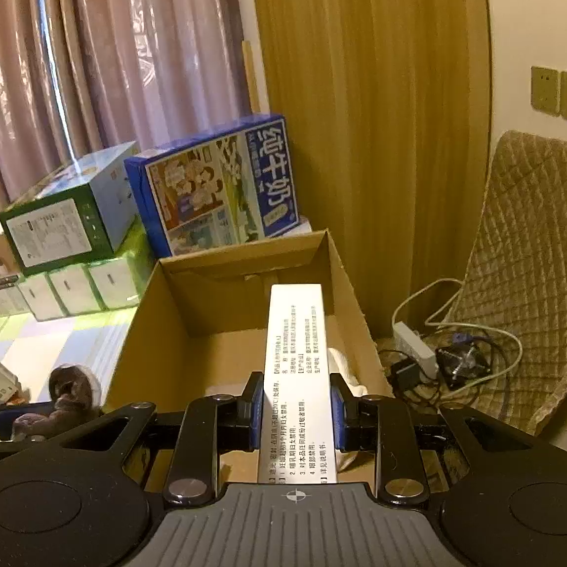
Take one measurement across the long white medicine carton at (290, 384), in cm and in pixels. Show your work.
Real size ≈ 2.3 cm
Opposite edges: (263, 384), (330, 384)
Size in pixels = 330 − 263 = 67 px
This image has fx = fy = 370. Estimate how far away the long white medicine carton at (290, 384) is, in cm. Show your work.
Distance = focal length × real size / size in pixels = 370 × 2.3 / 67 = 12.7 cm
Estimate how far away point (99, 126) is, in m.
1.29
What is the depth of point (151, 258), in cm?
62.2
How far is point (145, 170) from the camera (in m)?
0.48
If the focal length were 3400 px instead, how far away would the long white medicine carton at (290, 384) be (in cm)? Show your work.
Distance = focal length × real size / size in pixels = 3400 × 2.3 / 67 = 116.7 cm
